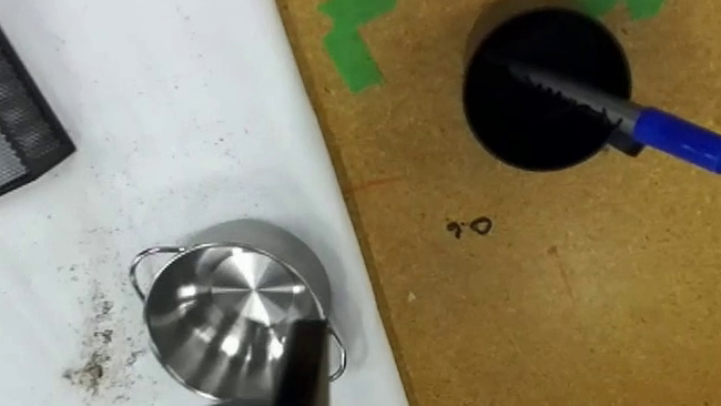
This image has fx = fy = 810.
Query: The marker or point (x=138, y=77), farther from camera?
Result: I'd go with point (x=138, y=77).
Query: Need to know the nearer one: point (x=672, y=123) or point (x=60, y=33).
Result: The closer one is point (x=672, y=123).
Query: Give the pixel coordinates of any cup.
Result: (x=537, y=125)
